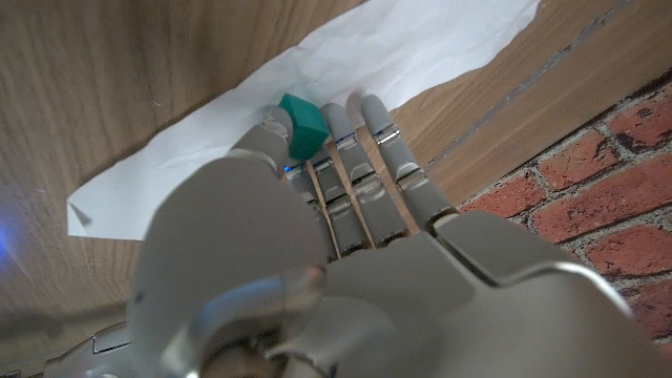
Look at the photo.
the spot at pixel column 348, row 105 further from lens than the small green block @ column 306, row 125
Format: JSON

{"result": true}

For this image, determine the depth of the spot at pixel column 61, row 153. Use meters. Format: JSON

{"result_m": 0.128}

As seen in the photo, which lies farther from the camera: the spot at pixel column 590, row 255 or the spot at pixel column 71, row 240? Format: JSON

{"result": "spot at pixel column 590, row 255"}

